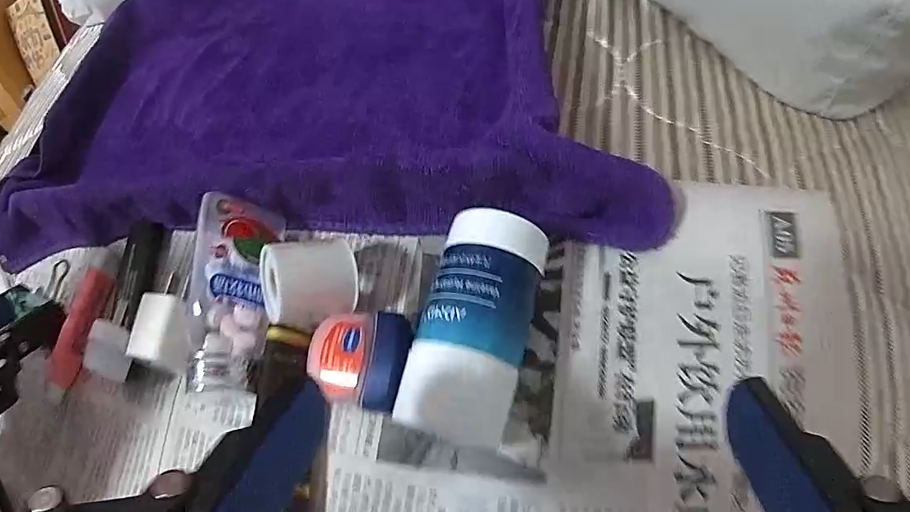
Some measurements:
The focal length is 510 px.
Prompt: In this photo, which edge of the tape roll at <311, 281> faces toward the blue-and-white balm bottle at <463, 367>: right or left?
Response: right

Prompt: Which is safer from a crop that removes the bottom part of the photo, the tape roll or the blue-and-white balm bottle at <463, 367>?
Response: the tape roll

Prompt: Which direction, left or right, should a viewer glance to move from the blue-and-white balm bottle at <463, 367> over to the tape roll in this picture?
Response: left

